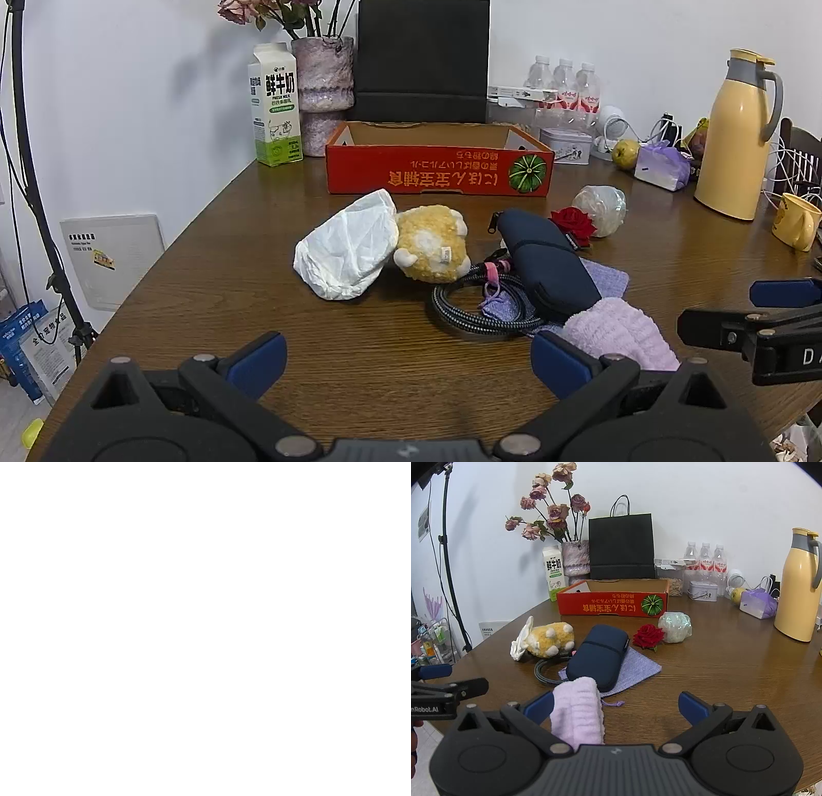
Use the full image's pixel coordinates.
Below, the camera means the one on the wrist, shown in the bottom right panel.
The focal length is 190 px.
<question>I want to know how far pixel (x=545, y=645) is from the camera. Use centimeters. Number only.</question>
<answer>29.4</answer>
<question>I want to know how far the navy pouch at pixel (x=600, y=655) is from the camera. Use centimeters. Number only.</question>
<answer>28.2</answer>
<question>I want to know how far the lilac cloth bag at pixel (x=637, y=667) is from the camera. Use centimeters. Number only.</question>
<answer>30.2</answer>
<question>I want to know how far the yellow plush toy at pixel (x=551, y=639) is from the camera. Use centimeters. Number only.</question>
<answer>30.3</answer>
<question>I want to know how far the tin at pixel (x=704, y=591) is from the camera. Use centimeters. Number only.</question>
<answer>63.2</answer>
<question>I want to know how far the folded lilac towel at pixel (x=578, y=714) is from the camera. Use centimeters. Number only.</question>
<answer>18.1</answer>
